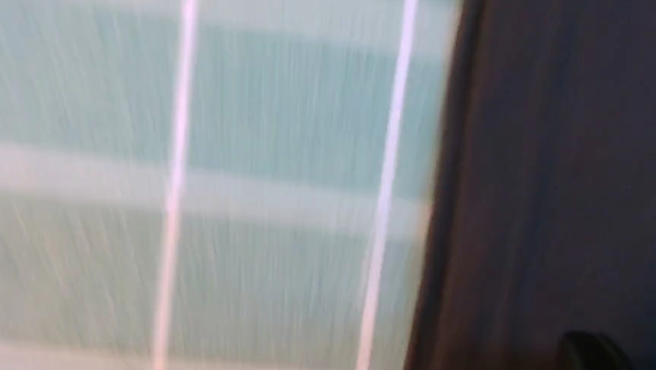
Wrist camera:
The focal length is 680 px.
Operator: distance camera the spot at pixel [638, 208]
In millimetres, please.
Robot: 146 mm
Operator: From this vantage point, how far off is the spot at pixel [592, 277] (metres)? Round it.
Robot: 0.15 m
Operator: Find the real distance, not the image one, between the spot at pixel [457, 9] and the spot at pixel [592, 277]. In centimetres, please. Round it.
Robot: 7 cm
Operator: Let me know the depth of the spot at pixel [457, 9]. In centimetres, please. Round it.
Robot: 14 cm
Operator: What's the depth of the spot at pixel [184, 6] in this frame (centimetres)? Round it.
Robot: 14 cm
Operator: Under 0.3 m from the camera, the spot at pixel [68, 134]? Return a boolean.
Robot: true
